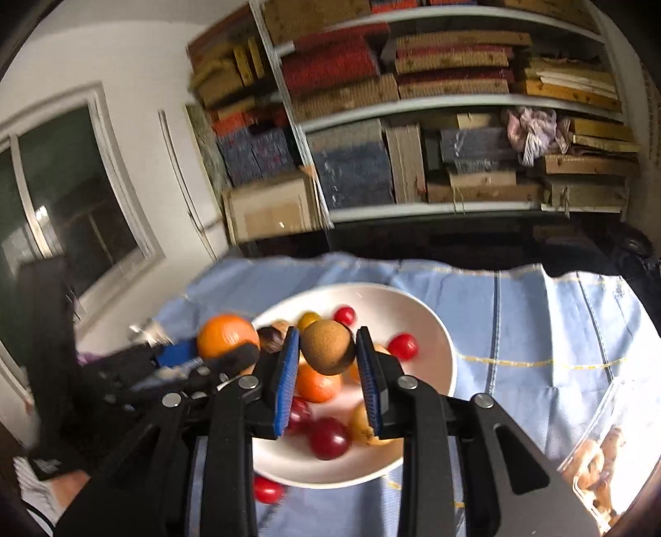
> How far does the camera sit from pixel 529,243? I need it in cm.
100.8cm.
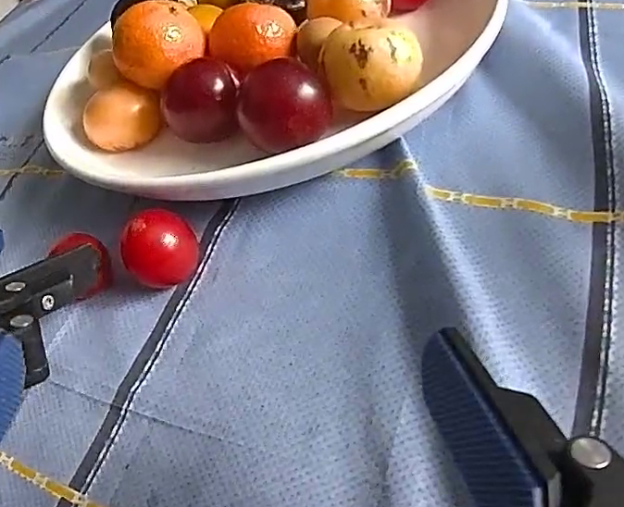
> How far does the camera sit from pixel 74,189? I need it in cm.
28.7cm.
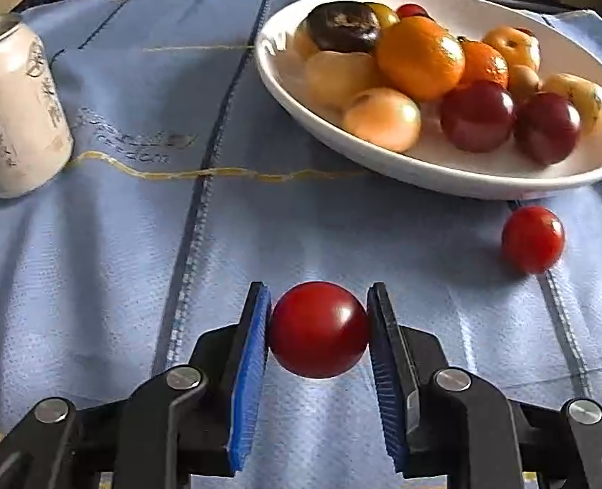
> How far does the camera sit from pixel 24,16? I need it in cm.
39.9cm.
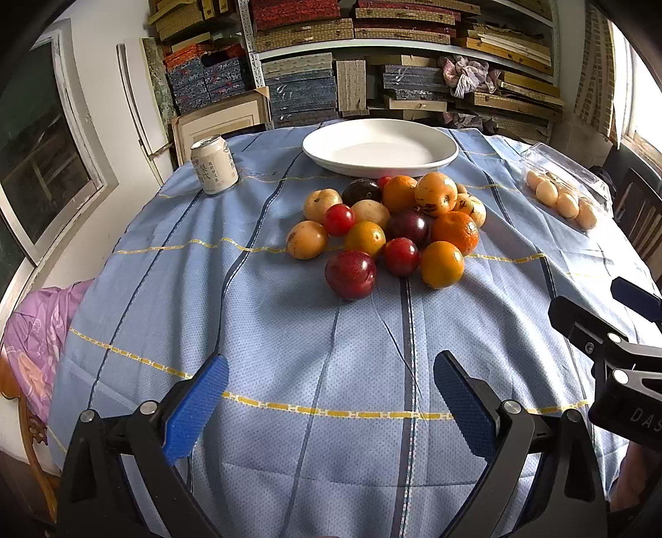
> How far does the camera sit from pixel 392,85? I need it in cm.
108.6cm.
